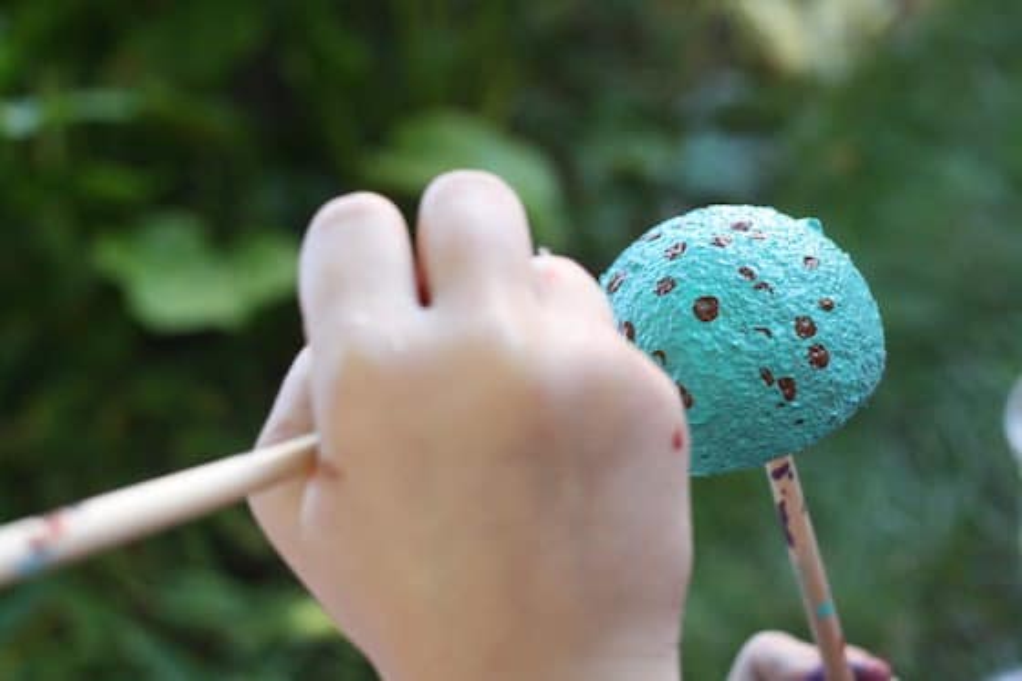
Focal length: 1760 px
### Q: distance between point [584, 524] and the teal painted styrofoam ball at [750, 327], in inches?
2.5 inches

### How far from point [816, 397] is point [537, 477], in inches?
3.0 inches

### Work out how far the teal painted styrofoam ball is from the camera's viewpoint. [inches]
14.6 inches

